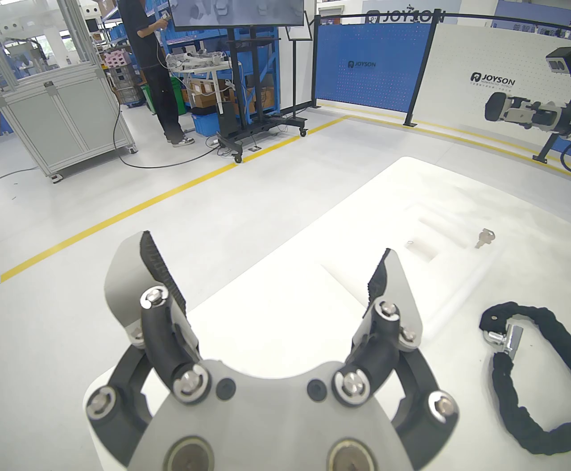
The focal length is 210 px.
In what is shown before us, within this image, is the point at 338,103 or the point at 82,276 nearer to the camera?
the point at 82,276

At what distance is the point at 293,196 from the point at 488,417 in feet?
5.01

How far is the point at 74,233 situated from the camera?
4.843ft

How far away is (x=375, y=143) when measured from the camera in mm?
2309

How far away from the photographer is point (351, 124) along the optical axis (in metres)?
2.80

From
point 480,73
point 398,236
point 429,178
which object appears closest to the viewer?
point 398,236

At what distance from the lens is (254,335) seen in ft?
1.03

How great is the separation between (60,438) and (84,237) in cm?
122.0

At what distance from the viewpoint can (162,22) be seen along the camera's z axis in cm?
185.1

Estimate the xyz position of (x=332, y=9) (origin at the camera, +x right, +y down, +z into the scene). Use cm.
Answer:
(81.2, -316.2, 269.2)

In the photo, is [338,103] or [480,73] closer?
[480,73]

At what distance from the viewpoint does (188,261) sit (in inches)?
48.64

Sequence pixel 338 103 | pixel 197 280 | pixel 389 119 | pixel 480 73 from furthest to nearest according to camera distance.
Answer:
pixel 338 103, pixel 389 119, pixel 480 73, pixel 197 280

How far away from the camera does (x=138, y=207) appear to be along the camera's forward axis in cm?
167.1

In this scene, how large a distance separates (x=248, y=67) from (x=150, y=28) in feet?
3.37

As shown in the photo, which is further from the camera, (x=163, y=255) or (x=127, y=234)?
(x=127, y=234)

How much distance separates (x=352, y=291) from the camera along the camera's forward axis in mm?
359

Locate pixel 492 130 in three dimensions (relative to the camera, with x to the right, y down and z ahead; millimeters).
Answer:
(2400, -1199, 2135)

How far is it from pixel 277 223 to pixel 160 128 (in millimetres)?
2987

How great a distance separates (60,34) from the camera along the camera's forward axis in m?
2.99

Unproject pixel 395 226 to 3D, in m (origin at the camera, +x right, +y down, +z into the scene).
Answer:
(0.254, -0.028, 0.436)

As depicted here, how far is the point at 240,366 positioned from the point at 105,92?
295.5 centimetres

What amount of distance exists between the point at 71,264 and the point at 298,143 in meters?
2.28
